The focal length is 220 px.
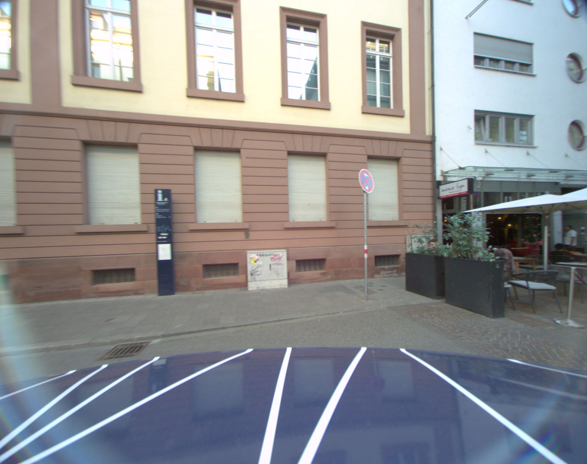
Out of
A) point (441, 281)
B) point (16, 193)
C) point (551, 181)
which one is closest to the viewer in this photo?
point (441, 281)

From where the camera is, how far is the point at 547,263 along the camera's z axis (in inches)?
251

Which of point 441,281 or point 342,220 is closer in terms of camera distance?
point 441,281

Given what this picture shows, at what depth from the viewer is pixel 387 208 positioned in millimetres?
7746

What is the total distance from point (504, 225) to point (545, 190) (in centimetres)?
231

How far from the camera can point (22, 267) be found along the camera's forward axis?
5.18m

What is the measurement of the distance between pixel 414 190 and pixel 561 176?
6999 millimetres

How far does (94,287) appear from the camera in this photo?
225 inches

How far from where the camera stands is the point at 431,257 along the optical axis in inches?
227

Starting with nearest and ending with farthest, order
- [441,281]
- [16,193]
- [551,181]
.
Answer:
1. [441,281]
2. [16,193]
3. [551,181]

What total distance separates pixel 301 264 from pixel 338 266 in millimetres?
1172

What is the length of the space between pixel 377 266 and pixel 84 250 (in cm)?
847

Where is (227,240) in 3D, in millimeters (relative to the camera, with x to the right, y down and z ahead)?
(-1913, 254, 6288)

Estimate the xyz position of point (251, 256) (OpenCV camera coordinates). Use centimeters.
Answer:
(-121, 72, 636)

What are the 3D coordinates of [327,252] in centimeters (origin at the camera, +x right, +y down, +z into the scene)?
(107, 66, 690)

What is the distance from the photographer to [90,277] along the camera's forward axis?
5.56 m

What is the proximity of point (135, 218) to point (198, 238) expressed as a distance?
1.79m

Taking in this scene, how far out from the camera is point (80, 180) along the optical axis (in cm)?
561

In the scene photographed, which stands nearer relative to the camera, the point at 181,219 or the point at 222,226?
the point at 181,219

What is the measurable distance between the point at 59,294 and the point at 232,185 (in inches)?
201

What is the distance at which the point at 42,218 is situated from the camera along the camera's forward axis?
5.32m

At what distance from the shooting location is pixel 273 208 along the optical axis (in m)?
6.61

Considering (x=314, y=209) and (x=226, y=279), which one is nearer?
(x=226, y=279)
